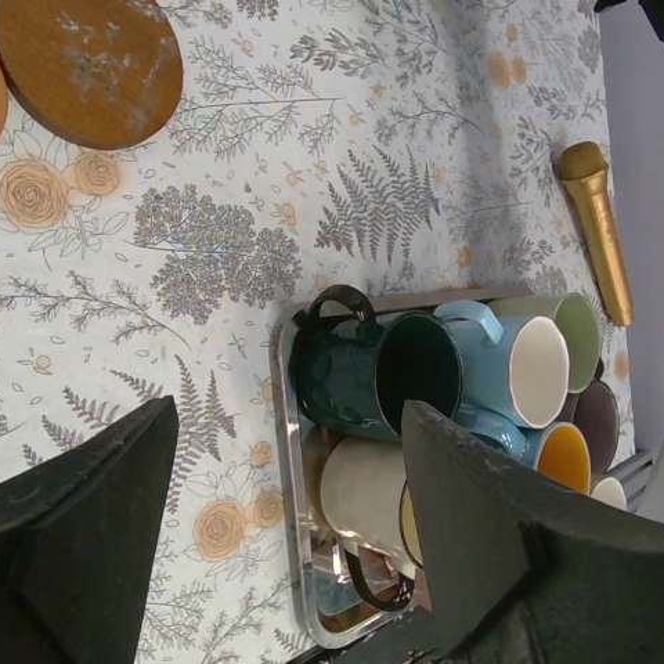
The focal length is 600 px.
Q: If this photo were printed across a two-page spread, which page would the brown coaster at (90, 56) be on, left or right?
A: left
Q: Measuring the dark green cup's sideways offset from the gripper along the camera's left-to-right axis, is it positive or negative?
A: positive
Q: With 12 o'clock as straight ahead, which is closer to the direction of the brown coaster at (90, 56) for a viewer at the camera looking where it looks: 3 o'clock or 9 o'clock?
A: 9 o'clock
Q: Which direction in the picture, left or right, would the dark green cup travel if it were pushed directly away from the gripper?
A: right
